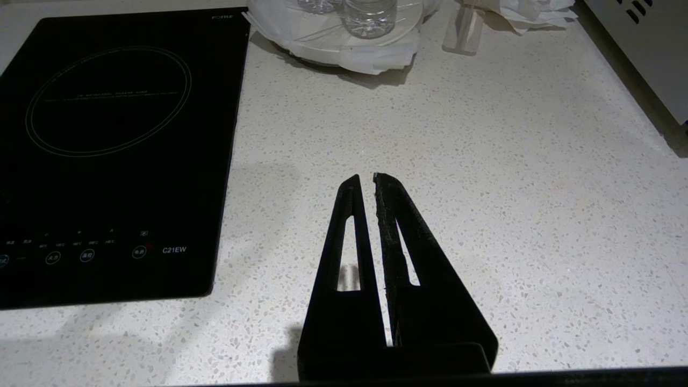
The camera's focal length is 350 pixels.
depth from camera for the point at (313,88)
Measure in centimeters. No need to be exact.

43 centimeters

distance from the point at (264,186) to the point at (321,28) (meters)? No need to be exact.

0.23 meters

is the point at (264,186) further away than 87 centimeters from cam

nope

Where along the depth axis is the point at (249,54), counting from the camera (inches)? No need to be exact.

18 inches

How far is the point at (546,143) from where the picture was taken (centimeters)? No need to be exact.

38 centimeters

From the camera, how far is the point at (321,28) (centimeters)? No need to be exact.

44 centimeters

